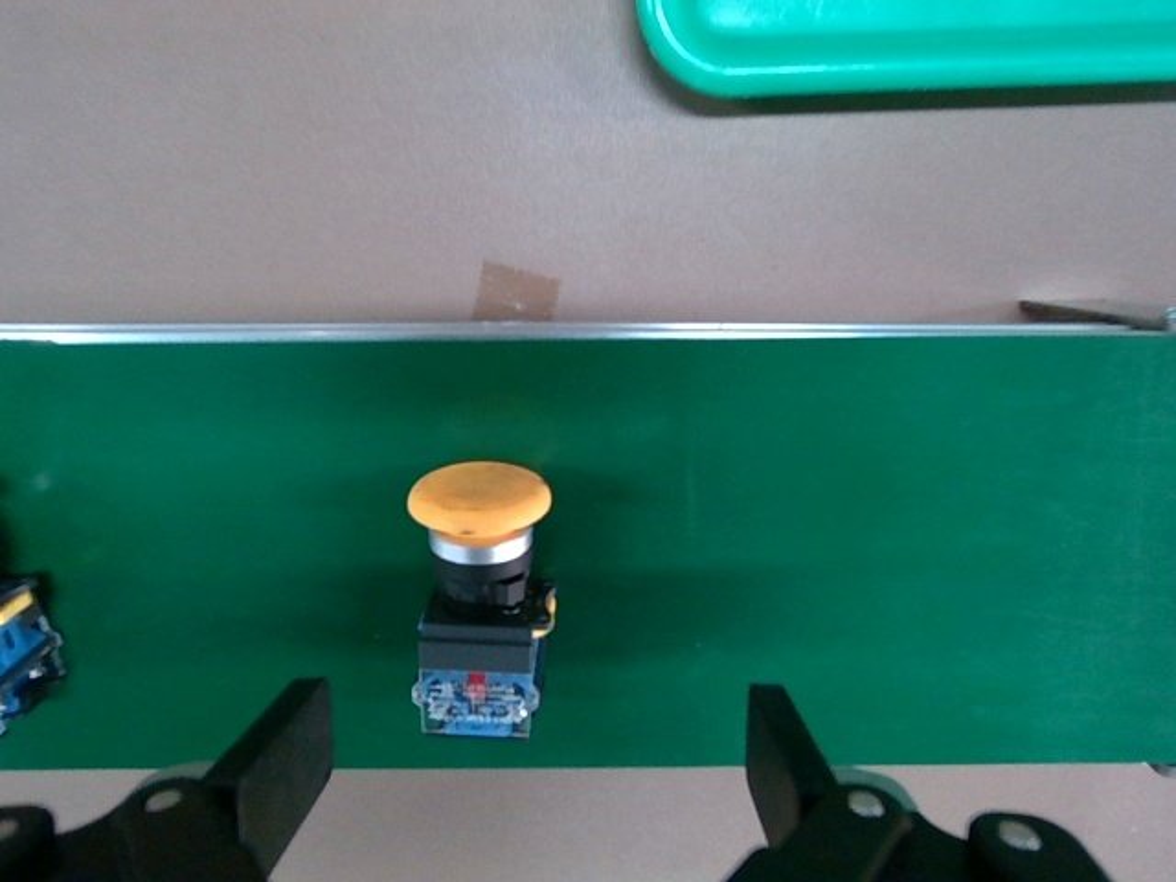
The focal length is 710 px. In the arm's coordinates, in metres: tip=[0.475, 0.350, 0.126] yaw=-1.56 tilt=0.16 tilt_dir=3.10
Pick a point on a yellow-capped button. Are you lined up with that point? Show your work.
Yellow-capped button: at (476, 598)
Going straight down, the gripper lands at: (554, 616)
Error right in the picture ~ -0.021 m
Error up in the picture ~ 0.009 m
Picture right, in the arm's axes = (cos(yaw), sin(yaw)) = (cos(-1.56), sin(-1.56)) = (0.011, -1.000)
Picture up, in the arm's axes = (-sin(yaw), cos(yaw)) = (1.000, 0.011)
Move = error right * picture right + error up * picture up = -0.021 * (0.011, -1.000) + 0.009 * (1.000, 0.011) = (0.009, 0.021) m
Goal = tip + move = (0.475, 0.350) + (0.009, 0.021) = (0.484, 0.371) m
Distance to move = sqrt(0.009**2 + 0.021**2) = 0.023 m
Lined up (within 0.02 m)? 0.023 >= 0.02, so no
